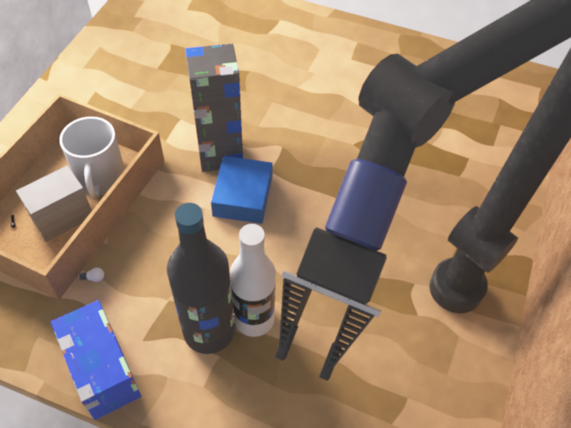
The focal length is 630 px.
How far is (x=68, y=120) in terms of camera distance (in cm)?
113.6

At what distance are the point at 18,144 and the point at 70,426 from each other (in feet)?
2.38

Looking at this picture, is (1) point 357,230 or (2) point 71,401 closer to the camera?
(1) point 357,230

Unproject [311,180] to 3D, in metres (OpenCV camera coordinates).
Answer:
(0.045, -0.057, 1.094)

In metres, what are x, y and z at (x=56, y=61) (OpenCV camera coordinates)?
(-0.449, -0.298, 1.242)

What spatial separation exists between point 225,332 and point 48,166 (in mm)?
460

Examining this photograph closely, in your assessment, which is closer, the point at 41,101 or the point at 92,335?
the point at 92,335

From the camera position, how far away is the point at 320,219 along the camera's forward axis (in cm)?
104.9

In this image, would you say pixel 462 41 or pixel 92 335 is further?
pixel 92 335

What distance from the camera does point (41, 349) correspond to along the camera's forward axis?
0.91 meters

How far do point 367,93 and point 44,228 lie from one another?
23.91 inches

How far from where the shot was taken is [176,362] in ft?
2.96

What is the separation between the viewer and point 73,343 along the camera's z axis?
0.83 m

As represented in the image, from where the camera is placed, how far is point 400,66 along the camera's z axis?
588mm

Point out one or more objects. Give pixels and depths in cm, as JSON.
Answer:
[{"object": "mug", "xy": [97, 165], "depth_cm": 99.8}, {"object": "box", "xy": [215, 103], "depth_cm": 96.7}, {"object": "bottle", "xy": [253, 284], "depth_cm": 80.6}]

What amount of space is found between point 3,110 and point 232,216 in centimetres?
74.6

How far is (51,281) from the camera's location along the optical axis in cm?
91.3

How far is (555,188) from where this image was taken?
102.8cm
